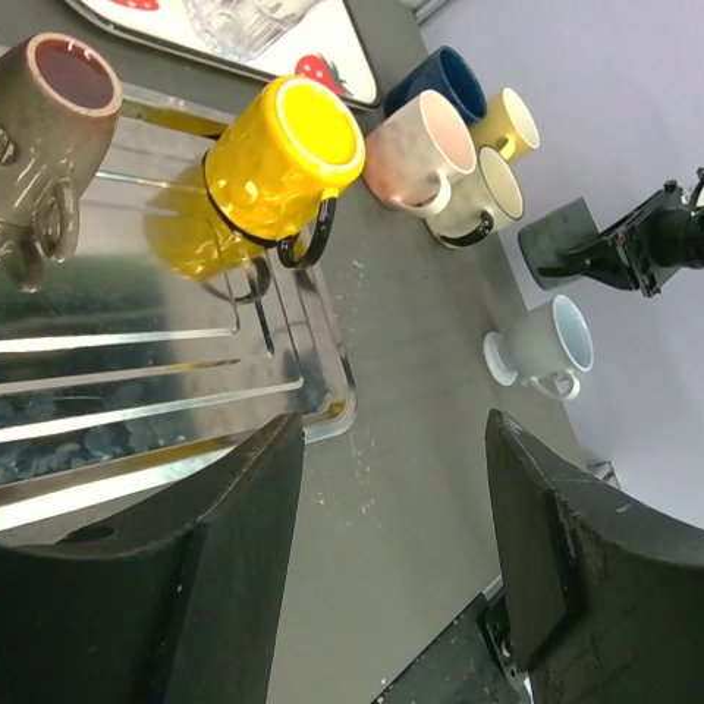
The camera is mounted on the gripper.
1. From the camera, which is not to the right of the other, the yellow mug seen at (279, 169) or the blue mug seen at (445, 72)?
The yellow mug
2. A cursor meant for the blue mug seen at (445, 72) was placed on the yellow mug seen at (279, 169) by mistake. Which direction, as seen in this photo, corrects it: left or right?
Right
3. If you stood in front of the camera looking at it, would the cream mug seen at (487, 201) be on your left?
Yes
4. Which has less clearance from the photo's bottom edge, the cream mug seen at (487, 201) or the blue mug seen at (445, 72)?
The cream mug
